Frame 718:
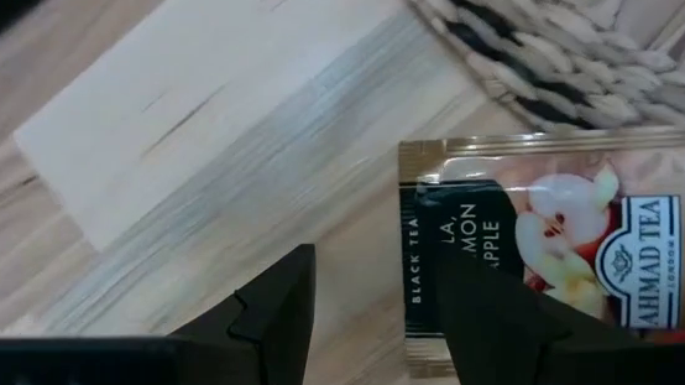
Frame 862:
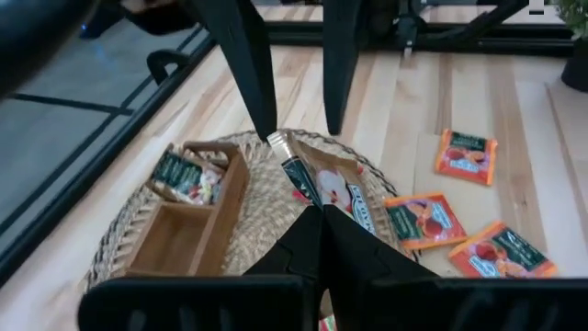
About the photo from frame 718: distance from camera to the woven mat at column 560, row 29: 0.101m
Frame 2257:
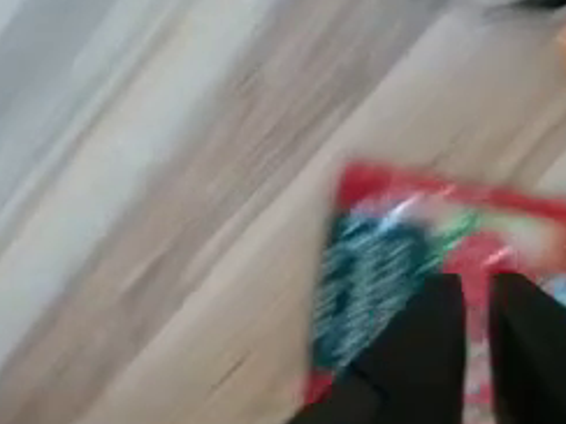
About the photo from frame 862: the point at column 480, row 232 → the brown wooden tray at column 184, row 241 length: 0.328m
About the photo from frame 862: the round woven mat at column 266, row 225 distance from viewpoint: 0.353m
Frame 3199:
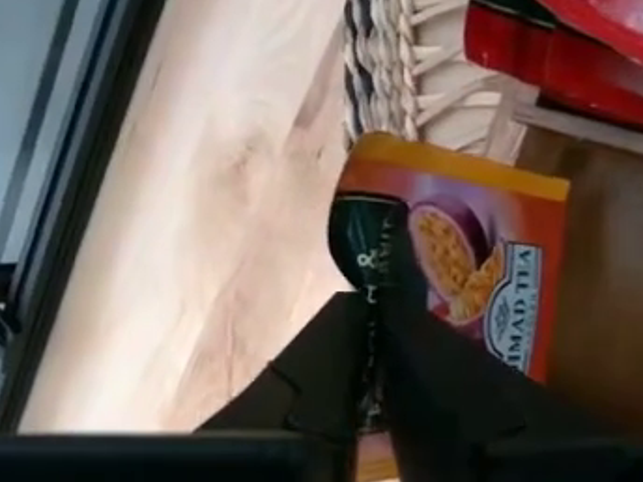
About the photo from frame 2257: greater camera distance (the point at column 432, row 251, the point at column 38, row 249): the point at column 38, row 249
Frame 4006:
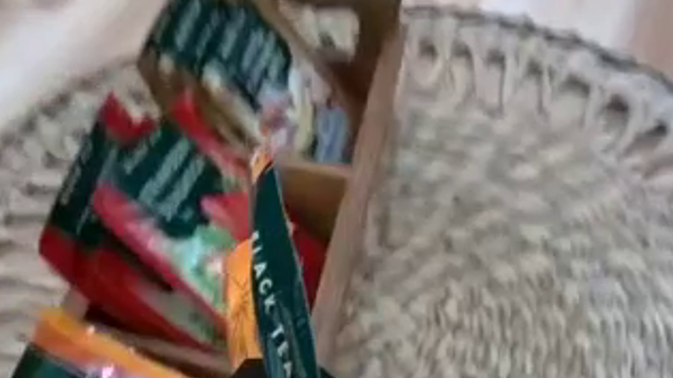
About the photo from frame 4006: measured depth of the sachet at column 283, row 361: 0.091m
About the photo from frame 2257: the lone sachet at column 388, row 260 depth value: 0.185m
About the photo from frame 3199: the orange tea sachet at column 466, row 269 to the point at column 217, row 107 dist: 0.168m
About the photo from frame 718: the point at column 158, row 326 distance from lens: 0.114m
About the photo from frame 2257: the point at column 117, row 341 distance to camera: 0.218m
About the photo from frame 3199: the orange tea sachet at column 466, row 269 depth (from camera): 0.117m
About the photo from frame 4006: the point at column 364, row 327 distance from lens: 0.252m
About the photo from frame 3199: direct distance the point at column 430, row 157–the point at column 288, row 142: 0.129m
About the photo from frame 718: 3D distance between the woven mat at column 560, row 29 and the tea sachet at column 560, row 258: 0.058m
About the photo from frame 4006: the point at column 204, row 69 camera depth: 0.235m
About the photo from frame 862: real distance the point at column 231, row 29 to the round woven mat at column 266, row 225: 0.265m
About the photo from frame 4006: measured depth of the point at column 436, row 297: 0.264m
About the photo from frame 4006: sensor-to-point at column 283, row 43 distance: 0.263m
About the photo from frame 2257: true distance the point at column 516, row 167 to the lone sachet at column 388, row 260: 0.039m
